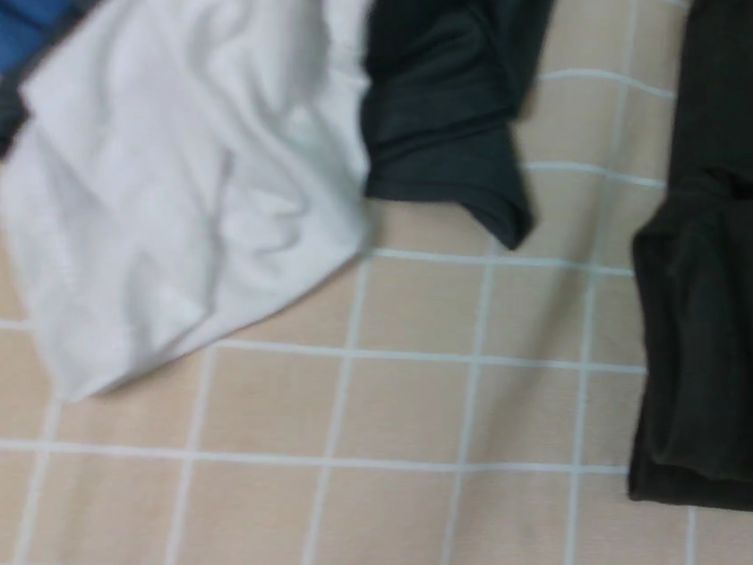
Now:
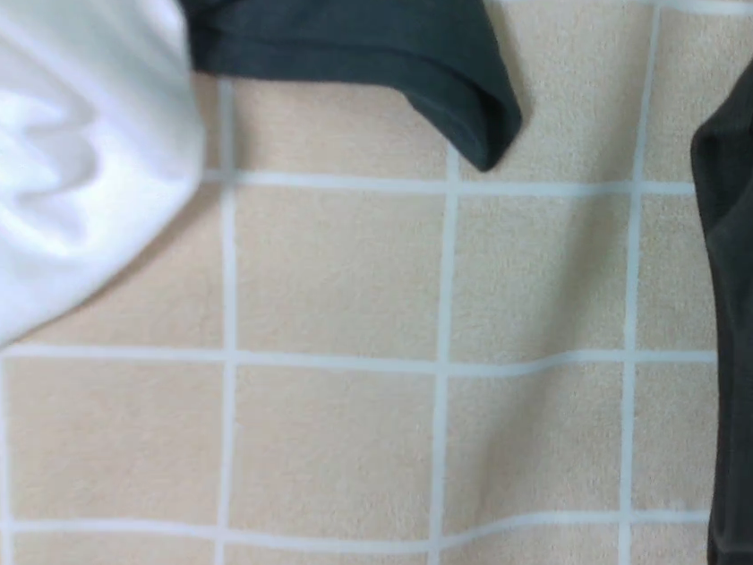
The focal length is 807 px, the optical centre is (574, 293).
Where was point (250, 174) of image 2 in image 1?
[379, 250]
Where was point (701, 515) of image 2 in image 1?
[622, 468]
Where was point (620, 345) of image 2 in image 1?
[578, 359]
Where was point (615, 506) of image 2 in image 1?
[569, 461]
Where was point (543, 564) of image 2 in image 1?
[525, 496]
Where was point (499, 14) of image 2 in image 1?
[526, 174]
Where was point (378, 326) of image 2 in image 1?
[440, 338]
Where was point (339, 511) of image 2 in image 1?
[405, 450]
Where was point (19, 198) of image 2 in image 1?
[255, 253]
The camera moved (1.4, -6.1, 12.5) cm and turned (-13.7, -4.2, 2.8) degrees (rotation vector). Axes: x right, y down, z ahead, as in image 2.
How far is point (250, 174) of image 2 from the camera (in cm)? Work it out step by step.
Same point in image 1: (379, 250)
Lens distortion: small
Corrected for the turn = (379, 250) rotated by (13.7, 4.2, -2.8) degrees = (428, 61)
Disparity in x = 428 - 250 = 178 px
Pixels from centre = 428 - 574 = -146 px
Depth = (focal length · move right - pixels from centre · move ahead) / disparity = (807 · 1.4 - (-146) · 12.5) / 178 = (1129.8 - (-1825)) / 178 = 2954.8 / 178 = 16.6 cm
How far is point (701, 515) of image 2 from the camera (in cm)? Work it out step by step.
Same point in image 1: (622, 468)
Lens distortion: small
Corrected for the turn = (622, 468) rotated by (13.7, 4.2, -2.8) degrees = (684, 269)
Disparity in y = 269 - 515 = -246 px
Pixels from centre = 269 - 293 = -24 px
Depth = (focal length · move down - pixels from centre · move ahead) / disparity = (807 · (-6.1) - (-24) · 12.5) / (-246) = (-4922.7 - (-300)) / (-246) = -4622.7 / (-246) = 18.8 cm
